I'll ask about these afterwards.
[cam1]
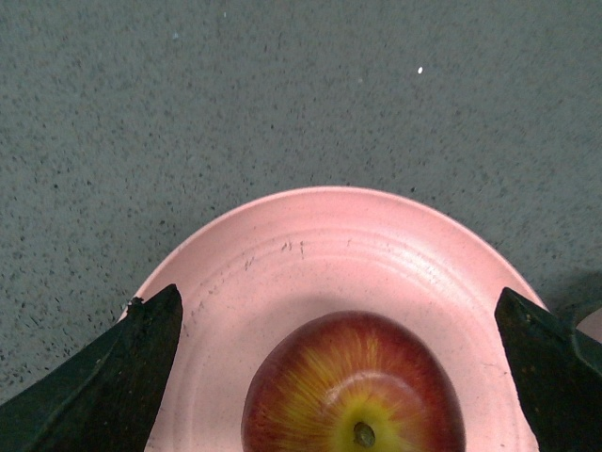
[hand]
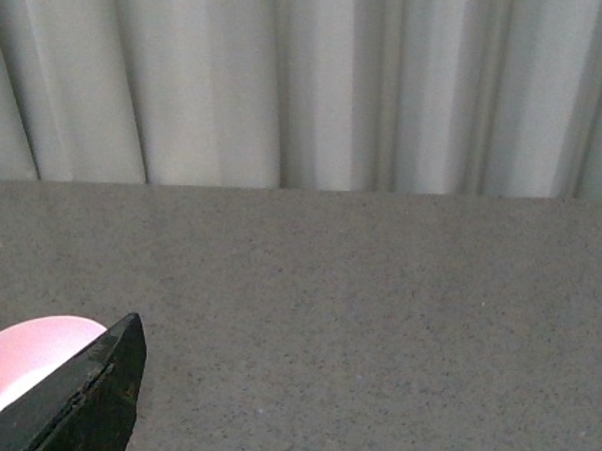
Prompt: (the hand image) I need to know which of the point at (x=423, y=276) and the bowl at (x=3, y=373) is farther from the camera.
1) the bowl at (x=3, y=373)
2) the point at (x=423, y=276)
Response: 2

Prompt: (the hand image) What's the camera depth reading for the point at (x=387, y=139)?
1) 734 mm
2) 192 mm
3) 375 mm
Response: 1

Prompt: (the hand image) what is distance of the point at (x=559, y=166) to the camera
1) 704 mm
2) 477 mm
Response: 1

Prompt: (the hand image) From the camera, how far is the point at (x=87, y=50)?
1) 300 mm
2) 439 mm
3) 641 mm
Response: 3

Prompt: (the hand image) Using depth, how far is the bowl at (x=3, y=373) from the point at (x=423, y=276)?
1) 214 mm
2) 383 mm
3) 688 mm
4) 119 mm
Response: 2

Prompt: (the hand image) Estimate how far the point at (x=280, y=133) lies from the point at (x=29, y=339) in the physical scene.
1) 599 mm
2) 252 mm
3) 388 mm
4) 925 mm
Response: 3

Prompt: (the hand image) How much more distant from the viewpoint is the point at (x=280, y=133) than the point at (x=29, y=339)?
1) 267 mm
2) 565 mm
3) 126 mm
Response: 1

